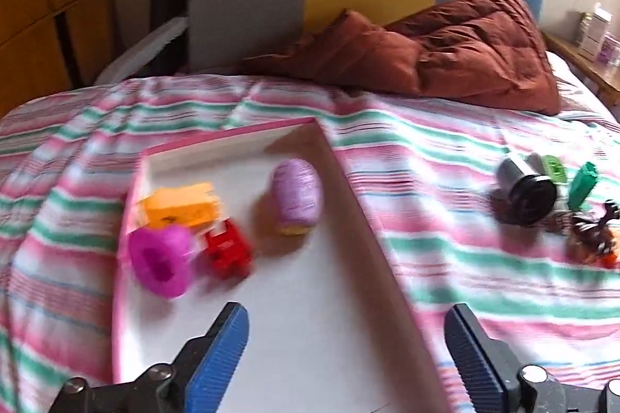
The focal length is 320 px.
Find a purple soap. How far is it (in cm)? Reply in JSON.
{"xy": [296, 185], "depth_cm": 25.5}
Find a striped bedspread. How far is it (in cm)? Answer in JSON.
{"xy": [560, 311], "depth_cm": 23.1}
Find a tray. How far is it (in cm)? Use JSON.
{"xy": [335, 387], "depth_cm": 18.3}
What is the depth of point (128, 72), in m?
0.571
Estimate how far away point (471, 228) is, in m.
0.283
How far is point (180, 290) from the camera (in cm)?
20.3
